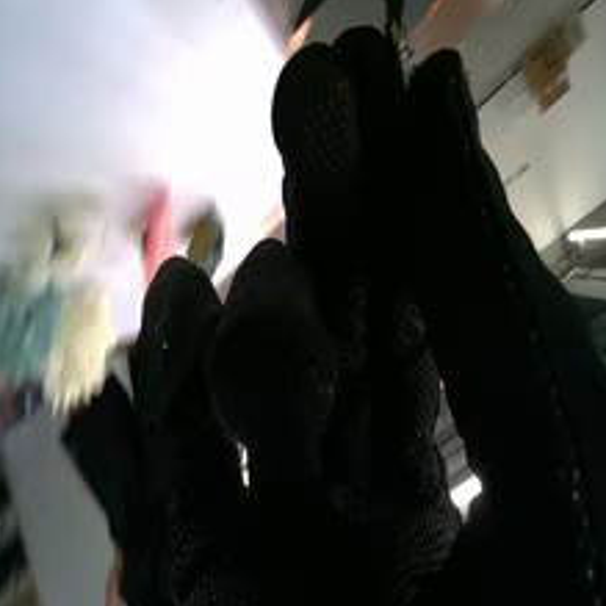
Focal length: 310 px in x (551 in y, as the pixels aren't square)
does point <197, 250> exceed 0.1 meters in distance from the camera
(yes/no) yes
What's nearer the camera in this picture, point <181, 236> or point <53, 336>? point <53, 336>
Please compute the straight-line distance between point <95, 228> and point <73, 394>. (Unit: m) 0.100 meters
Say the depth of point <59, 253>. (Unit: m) 0.198 meters
